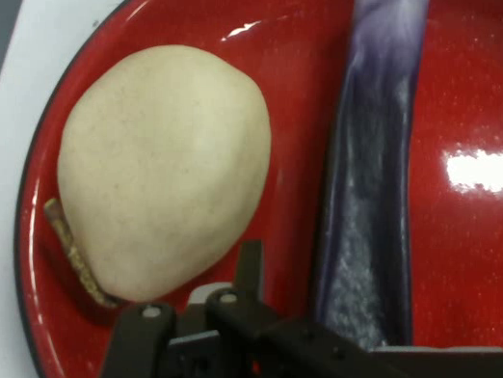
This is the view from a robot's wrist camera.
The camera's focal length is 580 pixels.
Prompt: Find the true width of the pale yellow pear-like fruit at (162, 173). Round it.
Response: My estimate is 0.08 m.

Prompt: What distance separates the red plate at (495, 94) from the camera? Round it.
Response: 0.25 m, roughly.

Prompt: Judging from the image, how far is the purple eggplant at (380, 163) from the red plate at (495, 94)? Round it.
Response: The distance is about 0.08 m.

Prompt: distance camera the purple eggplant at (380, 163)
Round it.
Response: The depth is 0.21 m.

